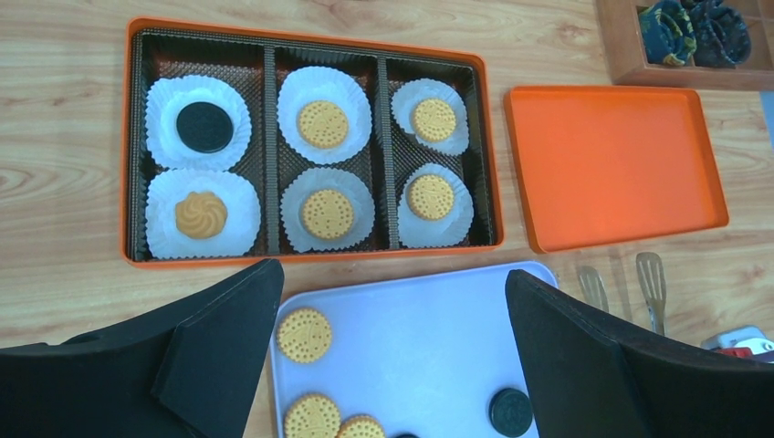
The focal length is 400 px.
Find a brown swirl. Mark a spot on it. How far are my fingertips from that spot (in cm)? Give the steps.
Where the fingertips would meet: pixel (392, 272), depth ~ 14.9 cm
Brown swirl: pixel (200, 210), depth ~ 33.4 cm
Ahead = object depth - fingertip depth = 33.4 - 14.9 = 18.5 cm
Right of the fingertips ~ -16.4 cm
Down from the fingertips ~ -2.9 cm
Total distance = sqrt(ahead**2 + right**2 + down**2) = sqrt(18.5**2 + (-16.4)**2 + (-2.9)**2) = 24.9 cm
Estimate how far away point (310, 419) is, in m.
0.339
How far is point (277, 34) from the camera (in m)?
0.344
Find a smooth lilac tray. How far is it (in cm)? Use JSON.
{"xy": [414, 367], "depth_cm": 38.4}
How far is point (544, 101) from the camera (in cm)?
48.8
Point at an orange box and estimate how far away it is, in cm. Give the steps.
Pixel: (175, 49)
Edges: (123, 142), (491, 142)
Size in the image = 491 - 123 = 368 px
Actual size ~ 32.3 cm
Distance = focal length * actual size / size in the image = 400 * 32.3 / 368 = 35.1 cm
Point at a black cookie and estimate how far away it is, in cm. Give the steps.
Pixel: (205, 127)
Edges: (204, 102), (204, 152)
Size in the image = 152 - 102 = 50 px
Actual size ~ 4.6 cm
Distance = focal length * actual size / size in the image = 400 * 4.6 / 50 = 36.8 cm
